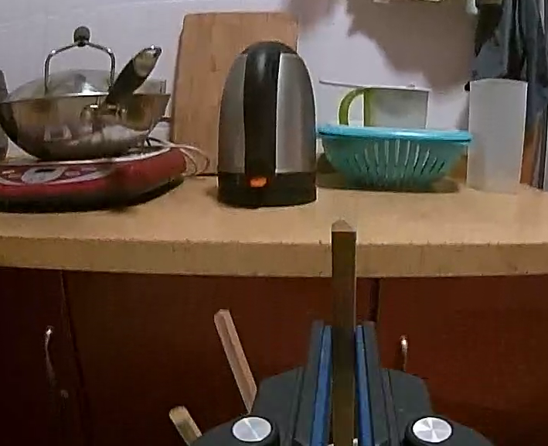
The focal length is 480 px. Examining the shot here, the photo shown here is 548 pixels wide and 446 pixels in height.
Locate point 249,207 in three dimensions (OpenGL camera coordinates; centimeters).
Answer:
(-3.4, 2.2, -65.8)

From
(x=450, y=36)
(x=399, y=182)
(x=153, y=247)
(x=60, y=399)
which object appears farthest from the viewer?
(x=450, y=36)

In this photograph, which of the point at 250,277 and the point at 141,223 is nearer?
the point at 250,277

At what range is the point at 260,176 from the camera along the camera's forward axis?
0.640m

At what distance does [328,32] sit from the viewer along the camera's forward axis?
987 millimetres

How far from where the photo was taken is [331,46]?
0.993 metres

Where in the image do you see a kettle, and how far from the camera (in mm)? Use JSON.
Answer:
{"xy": [266, 123], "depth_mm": 624}

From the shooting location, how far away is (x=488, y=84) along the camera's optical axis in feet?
2.576

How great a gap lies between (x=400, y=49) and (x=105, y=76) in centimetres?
65.0

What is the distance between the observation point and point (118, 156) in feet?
2.381

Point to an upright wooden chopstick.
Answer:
(342, 278)

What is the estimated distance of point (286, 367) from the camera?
1.773 ft

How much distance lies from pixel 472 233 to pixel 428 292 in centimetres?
8.8

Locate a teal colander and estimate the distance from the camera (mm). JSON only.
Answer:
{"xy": [393, 152], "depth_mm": 761}

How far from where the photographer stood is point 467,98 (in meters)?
0.998

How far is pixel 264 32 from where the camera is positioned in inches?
38.04

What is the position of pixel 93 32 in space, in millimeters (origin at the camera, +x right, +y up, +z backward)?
(-437, 439, -1002)

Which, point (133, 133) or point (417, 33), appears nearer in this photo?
point (133, 133)

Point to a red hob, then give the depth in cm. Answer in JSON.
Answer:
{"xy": [81, 183], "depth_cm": 61.8}

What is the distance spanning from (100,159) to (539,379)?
2.343 ft

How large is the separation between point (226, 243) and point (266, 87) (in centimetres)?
23.3

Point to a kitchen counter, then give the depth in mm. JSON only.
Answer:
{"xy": [421, 230], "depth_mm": 538}
